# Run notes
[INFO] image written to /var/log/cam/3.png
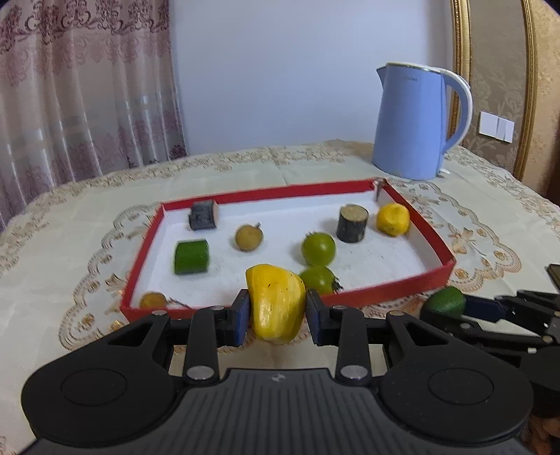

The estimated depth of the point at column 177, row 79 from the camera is 108.2 centimeters.
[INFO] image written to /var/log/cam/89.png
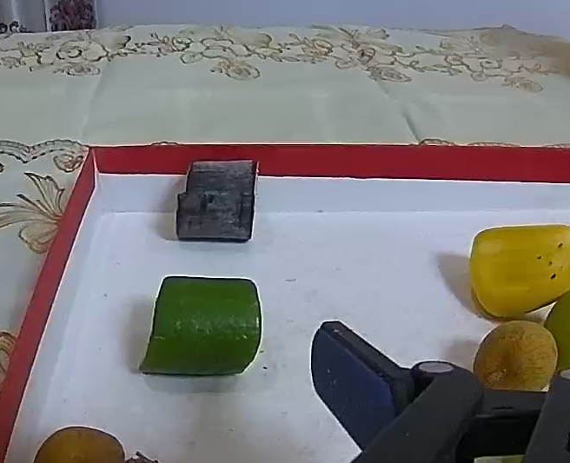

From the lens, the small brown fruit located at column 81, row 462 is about 16.5 centimeters away.
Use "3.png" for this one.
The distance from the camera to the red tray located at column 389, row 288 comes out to 20.5 centimeters.
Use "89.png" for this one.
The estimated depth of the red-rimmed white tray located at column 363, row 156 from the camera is 31.6 centimeters.
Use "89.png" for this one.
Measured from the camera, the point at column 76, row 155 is 35.6 centimeters away.
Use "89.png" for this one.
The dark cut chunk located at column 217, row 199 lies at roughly 27.7 centimeters from the camera.
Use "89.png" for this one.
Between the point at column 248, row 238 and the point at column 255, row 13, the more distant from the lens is the point at column 255, row 13.
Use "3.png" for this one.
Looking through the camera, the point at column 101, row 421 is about 3.6 centimeters away.
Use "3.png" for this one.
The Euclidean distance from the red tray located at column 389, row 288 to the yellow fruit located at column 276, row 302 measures 11.8 centimeters.
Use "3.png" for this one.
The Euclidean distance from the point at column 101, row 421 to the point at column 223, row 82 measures 128.5 centimeters.
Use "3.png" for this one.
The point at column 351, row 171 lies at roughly 49.4 centimeters from the camera.
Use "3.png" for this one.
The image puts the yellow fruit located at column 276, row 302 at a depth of 13.5 centimeters.
